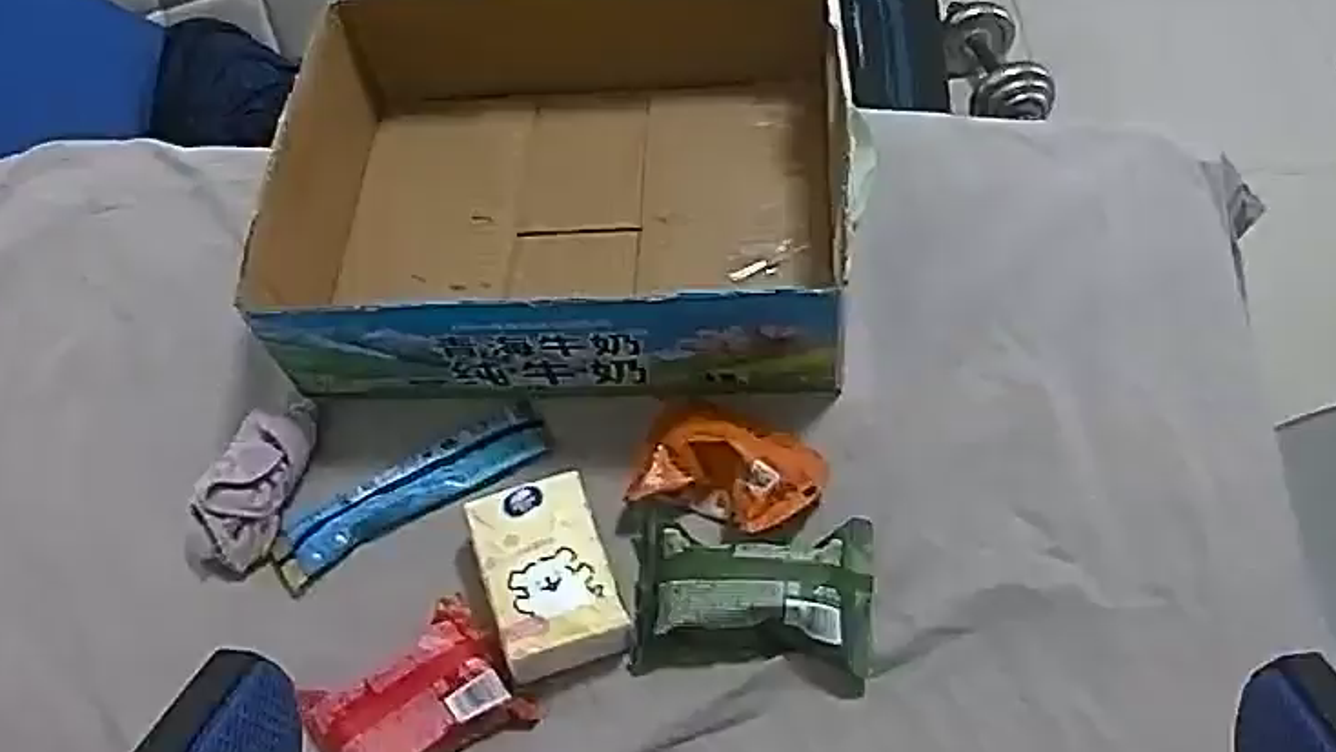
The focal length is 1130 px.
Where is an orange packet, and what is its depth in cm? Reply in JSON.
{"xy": [725, 476], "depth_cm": 58.1}
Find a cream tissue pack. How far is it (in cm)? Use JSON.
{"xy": [552, 576], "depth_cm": 52.7}
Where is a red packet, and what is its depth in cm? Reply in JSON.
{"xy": [408, 707], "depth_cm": 50.5}
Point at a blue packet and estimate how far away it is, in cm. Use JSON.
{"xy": [408, 492], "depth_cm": 58.7}
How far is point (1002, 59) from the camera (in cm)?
172.1
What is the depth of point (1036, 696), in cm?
52.4
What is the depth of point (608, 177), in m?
0.711
